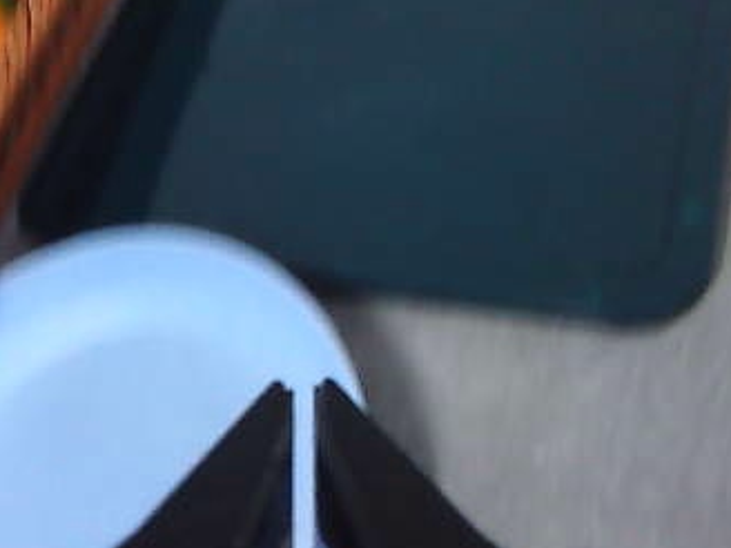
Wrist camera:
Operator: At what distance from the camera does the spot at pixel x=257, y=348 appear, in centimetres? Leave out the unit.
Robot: 33.8
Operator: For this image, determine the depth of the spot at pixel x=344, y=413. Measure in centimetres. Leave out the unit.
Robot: 11.0
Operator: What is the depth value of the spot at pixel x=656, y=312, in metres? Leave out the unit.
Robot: 0.304
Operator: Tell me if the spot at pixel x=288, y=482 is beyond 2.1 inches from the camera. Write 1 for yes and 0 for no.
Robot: 1
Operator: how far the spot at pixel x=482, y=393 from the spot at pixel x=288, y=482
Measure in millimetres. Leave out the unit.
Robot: 214
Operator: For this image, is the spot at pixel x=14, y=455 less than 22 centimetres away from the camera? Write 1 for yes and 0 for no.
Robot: 0
